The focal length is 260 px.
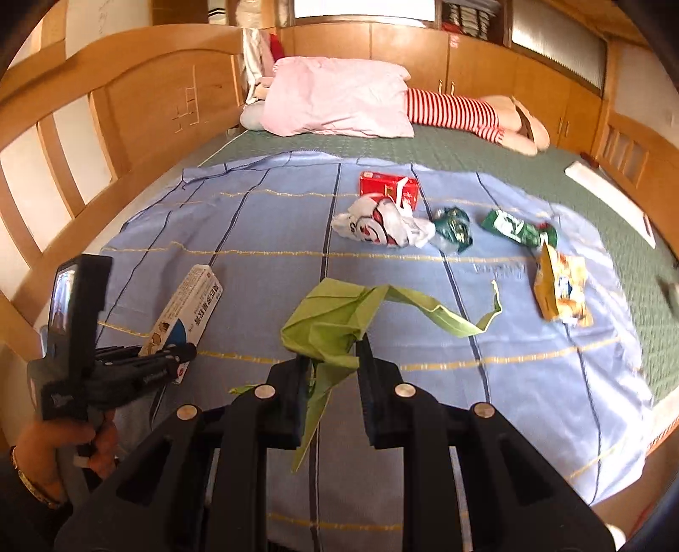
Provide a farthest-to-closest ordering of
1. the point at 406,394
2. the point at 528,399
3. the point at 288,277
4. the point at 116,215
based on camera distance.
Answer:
the point at 116,215 > the point at 288,277 > the point at 528,399 > the point at 406,394

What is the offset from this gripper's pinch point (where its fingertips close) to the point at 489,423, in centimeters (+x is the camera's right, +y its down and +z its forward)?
(4.3, 0.6, -7.2)

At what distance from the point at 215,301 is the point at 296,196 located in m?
0.254

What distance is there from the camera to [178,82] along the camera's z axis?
0.482m

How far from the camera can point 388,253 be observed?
0.352 m

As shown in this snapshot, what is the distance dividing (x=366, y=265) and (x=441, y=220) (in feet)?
0.393

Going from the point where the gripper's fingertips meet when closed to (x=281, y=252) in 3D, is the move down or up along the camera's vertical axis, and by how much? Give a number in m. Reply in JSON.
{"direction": "up", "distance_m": 0.069}

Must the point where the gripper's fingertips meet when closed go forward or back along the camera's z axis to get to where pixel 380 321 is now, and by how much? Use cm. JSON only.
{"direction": "forward", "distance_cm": 14.8}

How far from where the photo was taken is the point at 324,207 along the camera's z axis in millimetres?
431

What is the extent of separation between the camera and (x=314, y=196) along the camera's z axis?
1.501ft

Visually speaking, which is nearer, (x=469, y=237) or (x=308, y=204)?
(x=469, y=237)

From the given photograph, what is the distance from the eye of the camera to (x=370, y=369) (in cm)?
8.9

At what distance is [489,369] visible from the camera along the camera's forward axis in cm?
22.6

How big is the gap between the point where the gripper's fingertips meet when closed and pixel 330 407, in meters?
0.119

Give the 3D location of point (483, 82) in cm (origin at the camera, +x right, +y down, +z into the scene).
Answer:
(74.7, -98.5, 89.7)

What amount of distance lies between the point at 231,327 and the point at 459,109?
3.476 ft

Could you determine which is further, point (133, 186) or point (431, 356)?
point (133, 186)

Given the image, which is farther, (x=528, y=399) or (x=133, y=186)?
(x=133, y=186)

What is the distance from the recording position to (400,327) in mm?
271

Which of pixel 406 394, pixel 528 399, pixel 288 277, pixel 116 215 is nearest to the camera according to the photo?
pixel 406 394

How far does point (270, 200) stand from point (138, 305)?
29.0 centimetres

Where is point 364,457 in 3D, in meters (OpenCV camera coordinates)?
(0.024, 0.153, 0.181)

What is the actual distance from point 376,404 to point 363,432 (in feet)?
0.516

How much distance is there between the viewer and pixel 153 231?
410mm

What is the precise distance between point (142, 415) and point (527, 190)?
0.855 m

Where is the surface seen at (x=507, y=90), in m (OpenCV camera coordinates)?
(0.895, -0.969, 0.880)

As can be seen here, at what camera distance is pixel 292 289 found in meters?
0.311
